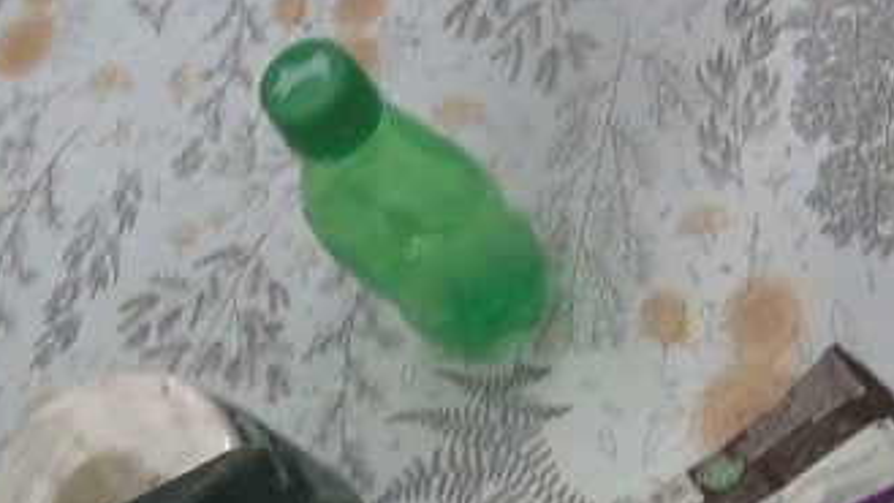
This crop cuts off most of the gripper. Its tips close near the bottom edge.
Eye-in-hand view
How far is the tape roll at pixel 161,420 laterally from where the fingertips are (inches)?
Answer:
left: 5.5
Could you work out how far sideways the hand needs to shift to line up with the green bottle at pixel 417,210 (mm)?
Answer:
left: 57
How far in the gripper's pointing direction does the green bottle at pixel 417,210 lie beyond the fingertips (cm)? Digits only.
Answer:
17.0
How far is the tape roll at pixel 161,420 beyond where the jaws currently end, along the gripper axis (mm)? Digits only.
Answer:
120
